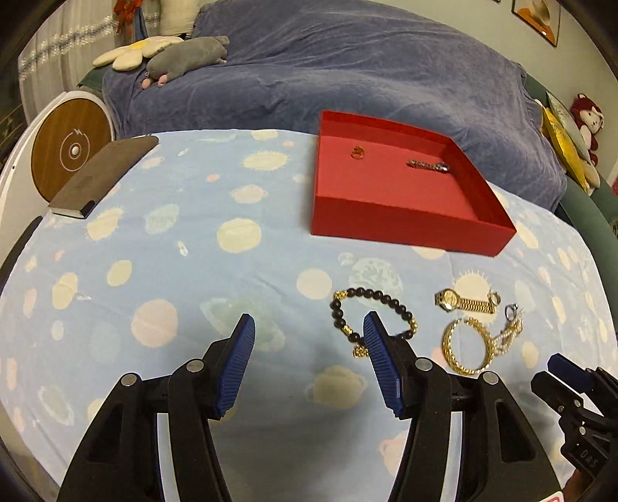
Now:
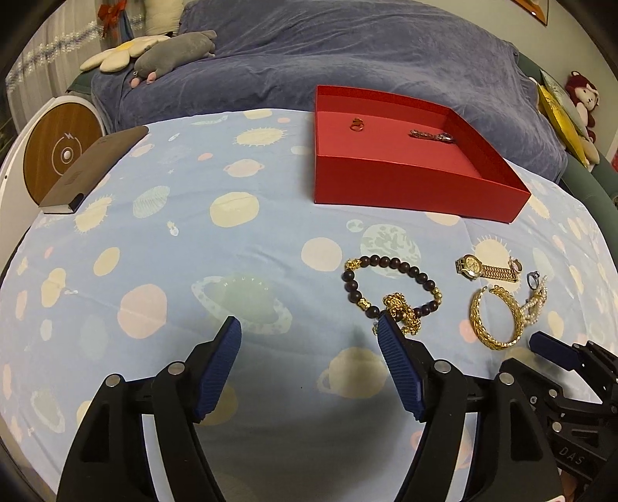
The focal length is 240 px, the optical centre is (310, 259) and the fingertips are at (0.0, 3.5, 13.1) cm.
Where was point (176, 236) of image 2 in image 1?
[186, 256]
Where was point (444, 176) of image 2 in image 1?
[433, 216]
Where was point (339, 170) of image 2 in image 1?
[335, 208]
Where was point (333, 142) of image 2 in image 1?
[333, 173]
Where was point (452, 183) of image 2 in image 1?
[440, 222]
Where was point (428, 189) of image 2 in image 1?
[416, 228]
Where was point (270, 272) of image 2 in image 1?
[268, 297]
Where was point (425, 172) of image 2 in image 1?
[415, 213]
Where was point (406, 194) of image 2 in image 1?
[395, 230]
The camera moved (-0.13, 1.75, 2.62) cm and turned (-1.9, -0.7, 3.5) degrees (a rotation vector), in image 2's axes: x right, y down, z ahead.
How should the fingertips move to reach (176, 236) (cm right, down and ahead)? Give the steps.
Same point in image 1: (186, 256)
Lens distortion: too large to triangulate
Estimated depth ≈ 18.2 cm
Right of the camera ≈ -11.5 cm
Down from the camera ≈ -2.0 cm
From the fingertips = (right, down, depth) - fingertips = (-11.5, -2.0, 18.2) - (0.0, 3.5, 13.1) = (-11.5, -5.5, 5.1) cm
Is that point where the fingertips would close? no
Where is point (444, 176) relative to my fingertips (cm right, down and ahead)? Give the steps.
Same point in image 1: (433, 216)
Lens distortion: too large to triangulate
Estimated depth ≈ 17.3 cm
Right of the camera ≈ 11.5 cm
Down from the camera ≈ -7.1 cm
From the fingertips = (right, down, depth) - fingertips = (11.5, -7.1, 17.3) - (0.0, 3.5, 13.1) = (11.5, -10.6, 4.2) cm
Is that point where the fingertips would close? no
